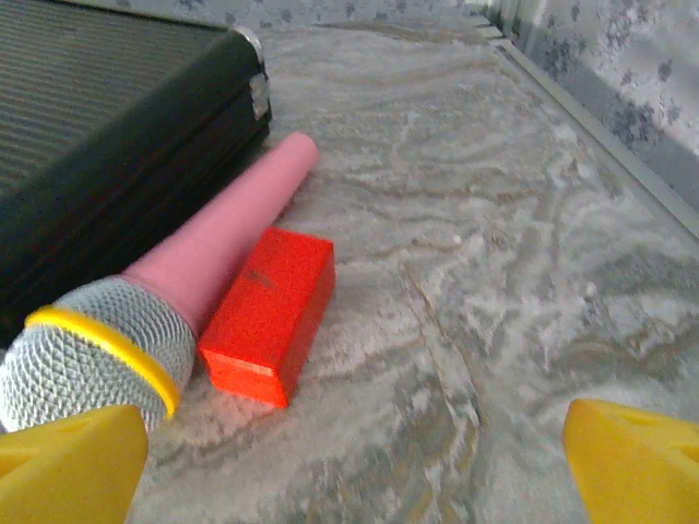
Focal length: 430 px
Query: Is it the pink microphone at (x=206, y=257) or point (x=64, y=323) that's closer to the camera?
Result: point (x=64, y=323)
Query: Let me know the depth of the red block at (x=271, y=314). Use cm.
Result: 14.7 centimeters
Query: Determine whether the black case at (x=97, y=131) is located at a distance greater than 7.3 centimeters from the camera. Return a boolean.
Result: true
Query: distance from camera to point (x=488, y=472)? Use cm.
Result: 14.1 centimeters
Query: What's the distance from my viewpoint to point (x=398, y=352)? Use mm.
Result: 170 millimeters
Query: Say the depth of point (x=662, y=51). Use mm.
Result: 303 millimeters
